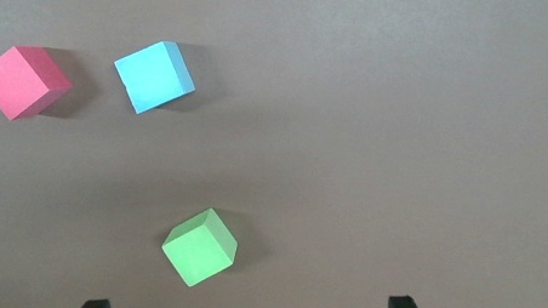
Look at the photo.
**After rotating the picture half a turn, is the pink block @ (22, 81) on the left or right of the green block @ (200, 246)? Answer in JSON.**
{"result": "right"}

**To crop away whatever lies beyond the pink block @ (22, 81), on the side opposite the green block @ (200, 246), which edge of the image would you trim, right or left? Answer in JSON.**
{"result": "left"}

